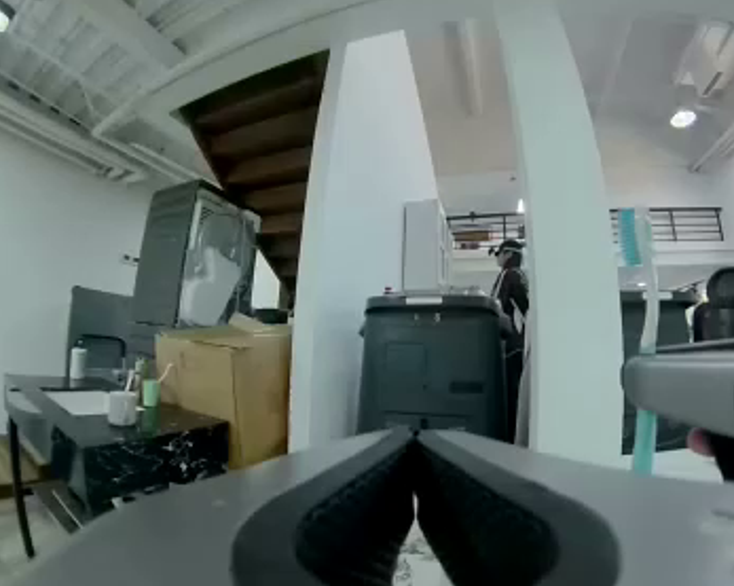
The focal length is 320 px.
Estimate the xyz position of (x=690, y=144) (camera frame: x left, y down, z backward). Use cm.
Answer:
(-563.9, -257.4, -360.7)

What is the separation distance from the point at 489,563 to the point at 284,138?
2.44 m

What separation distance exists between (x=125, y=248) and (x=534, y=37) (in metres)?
3.78

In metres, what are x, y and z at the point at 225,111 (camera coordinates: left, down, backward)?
(1.047, -1.288, -2.024)

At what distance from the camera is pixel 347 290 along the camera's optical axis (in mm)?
1467

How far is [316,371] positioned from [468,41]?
3964mm

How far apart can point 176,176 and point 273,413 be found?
8.984 ft

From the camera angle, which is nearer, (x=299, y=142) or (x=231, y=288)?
(x=231, y=288)

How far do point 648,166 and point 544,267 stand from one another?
6434mm

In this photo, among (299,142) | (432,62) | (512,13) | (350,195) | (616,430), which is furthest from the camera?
(432,62)

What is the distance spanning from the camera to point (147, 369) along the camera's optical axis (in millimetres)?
1211

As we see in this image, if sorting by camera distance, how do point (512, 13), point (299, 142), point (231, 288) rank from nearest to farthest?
point (512, 13) → point (231, 288) → point (299, 142)

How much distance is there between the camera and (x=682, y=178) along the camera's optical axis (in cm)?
406.3

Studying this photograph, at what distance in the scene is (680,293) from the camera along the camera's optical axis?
79.1 cm

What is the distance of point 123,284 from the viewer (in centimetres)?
293.2

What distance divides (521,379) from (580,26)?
12.896 ft

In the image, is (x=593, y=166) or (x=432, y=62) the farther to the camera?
(x=432, y=62)

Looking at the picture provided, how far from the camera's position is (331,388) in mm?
1315

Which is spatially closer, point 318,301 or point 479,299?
point 479,299

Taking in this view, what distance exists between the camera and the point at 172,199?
178.7cm

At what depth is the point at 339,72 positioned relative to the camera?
1.37 meters

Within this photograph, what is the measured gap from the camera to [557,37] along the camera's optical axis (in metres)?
0.76

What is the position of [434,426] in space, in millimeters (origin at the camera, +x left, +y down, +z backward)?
(-229, 469, -1057)
